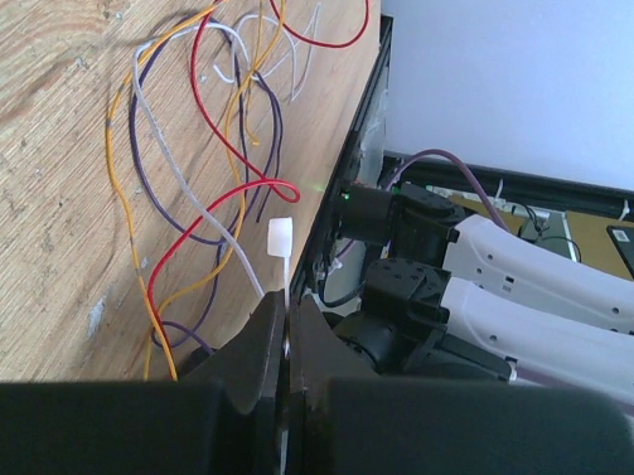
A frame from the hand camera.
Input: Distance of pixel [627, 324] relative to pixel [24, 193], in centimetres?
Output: About 41.1 centimetres apart.
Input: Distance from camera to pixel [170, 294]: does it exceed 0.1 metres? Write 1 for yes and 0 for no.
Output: 1
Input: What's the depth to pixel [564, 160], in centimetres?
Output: The camera is 80.4 centimetres from pixel [564, 160].
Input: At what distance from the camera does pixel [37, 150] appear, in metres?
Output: Roughly 0.146 metres from the viewpoint.
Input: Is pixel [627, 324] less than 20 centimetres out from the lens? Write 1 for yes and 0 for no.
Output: 0
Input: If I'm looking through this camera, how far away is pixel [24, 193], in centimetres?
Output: Estimated at 14.5 centimetres.
